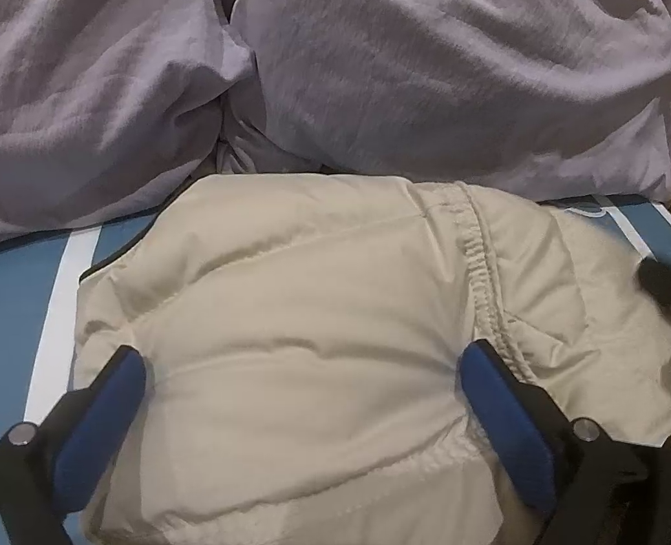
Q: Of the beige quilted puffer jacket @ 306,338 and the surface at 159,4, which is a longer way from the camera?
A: the surface at 159,4
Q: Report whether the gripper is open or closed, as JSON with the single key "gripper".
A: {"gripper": "open"}
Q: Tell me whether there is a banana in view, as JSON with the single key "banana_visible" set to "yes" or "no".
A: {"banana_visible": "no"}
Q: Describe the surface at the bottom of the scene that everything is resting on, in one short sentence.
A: Things are resting on a blue fabric surface with white stripes, like a bed sheet.
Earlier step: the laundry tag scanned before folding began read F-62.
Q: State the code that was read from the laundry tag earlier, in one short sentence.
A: The laundry tag read F-62.
